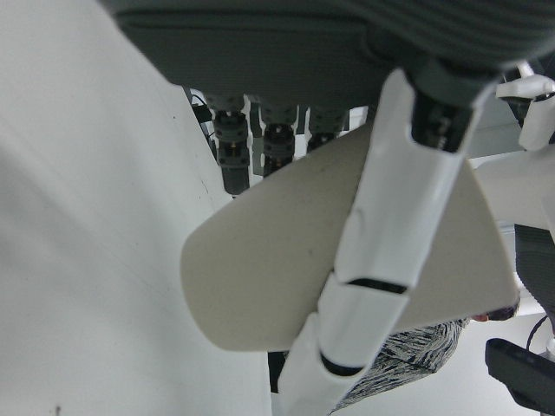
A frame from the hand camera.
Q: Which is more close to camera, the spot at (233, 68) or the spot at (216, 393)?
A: spot at (233, 68)
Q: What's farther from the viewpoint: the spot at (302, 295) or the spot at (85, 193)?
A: spot at (85, 193)
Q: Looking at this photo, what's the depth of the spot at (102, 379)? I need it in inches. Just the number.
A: 13.3
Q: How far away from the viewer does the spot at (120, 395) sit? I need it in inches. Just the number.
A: 14.2
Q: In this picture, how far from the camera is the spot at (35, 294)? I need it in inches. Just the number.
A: 10.8
